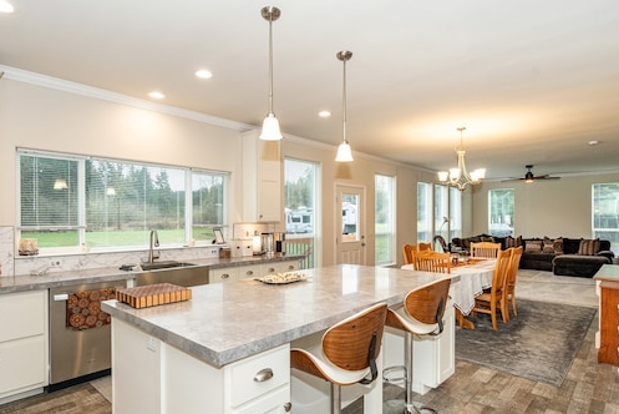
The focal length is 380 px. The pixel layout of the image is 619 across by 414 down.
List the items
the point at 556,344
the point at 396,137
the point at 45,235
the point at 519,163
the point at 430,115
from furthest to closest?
the point at 519,163, the point at 396,137, the point at 430,115, the point at 556,344, the point at 45,235

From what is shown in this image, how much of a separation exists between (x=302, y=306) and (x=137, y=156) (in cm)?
294

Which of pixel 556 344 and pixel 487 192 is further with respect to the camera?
pixel 487 192

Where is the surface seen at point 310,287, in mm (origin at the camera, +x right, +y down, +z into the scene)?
(7, 535, 2482)

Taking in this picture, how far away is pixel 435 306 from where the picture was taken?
2.33 metres

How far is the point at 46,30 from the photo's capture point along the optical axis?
2567 mm

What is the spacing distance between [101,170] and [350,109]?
279 cm

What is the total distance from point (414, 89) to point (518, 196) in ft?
31.5

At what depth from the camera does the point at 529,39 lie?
2769 millimetres

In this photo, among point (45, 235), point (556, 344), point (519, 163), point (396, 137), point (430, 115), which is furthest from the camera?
point (519, 163)

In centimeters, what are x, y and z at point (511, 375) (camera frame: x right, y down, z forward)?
(175, 147, 326)

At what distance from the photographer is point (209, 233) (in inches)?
187

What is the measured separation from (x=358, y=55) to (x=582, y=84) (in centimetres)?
232

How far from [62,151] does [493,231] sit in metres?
12.1

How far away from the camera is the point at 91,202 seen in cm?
374

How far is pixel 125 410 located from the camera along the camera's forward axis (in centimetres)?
194

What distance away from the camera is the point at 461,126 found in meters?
5.32

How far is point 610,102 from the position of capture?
4.29 meters

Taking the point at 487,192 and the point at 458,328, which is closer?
the point at 458,328

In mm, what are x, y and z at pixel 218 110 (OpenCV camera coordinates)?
(-1081, -1141, 4480)

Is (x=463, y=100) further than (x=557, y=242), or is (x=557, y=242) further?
(x=557, y=242)

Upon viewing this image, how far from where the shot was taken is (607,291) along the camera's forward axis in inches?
140

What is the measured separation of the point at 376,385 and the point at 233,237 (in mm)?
3097
